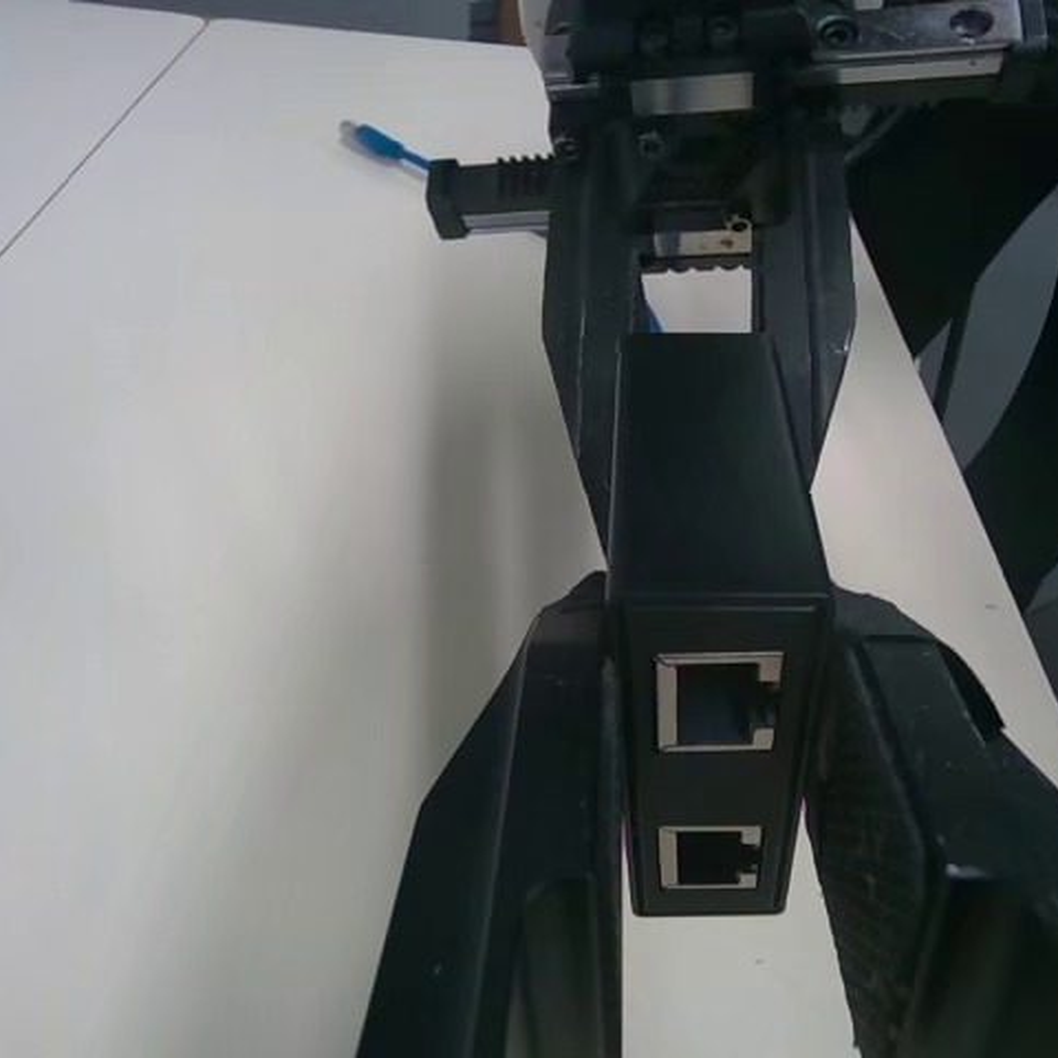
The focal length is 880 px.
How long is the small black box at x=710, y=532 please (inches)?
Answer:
2.7 in
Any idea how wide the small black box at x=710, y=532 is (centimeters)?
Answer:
1.9 cm
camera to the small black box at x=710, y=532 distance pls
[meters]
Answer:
0.085 m
